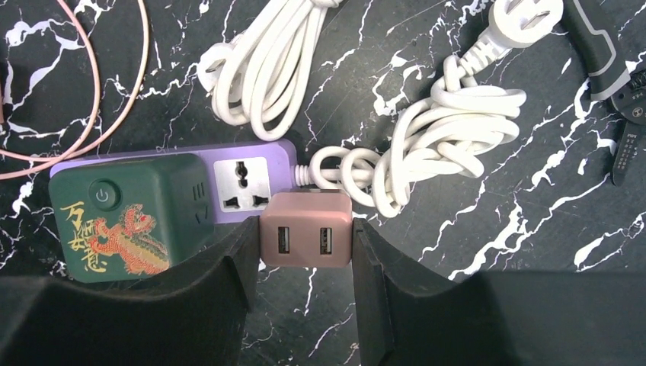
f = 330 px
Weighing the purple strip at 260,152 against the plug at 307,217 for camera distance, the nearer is the plug.
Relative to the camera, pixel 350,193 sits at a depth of 204 mm.
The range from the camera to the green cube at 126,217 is 152 mm.
